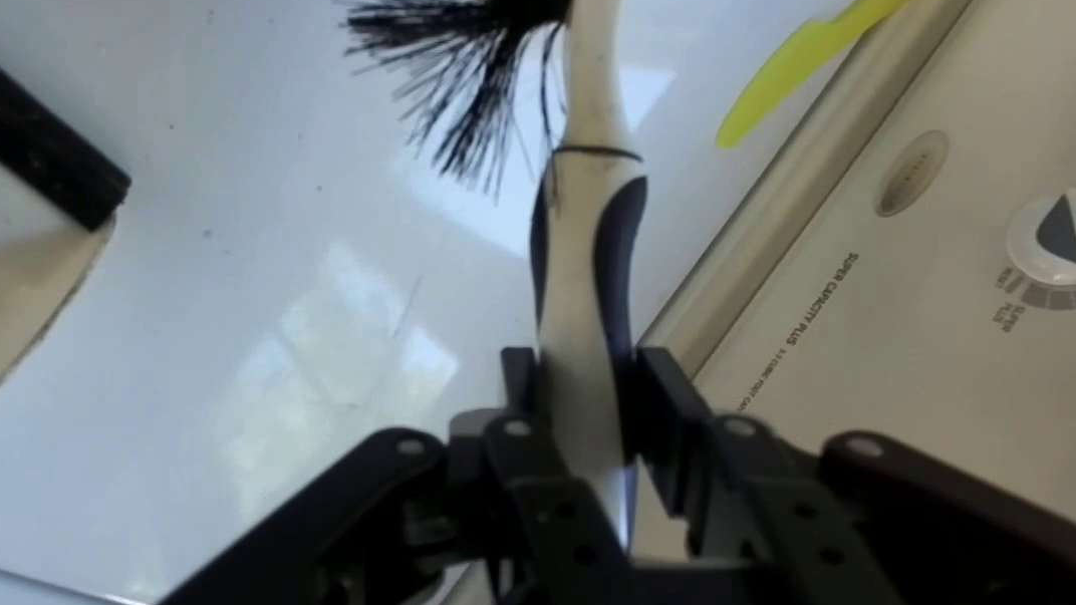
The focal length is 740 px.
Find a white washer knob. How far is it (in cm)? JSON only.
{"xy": [1047, 225], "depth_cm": 31.4}
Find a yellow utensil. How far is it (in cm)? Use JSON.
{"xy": [819, 39], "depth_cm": 33.0}
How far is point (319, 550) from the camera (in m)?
0.10
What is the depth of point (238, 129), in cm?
21.1
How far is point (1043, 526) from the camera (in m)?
0.10
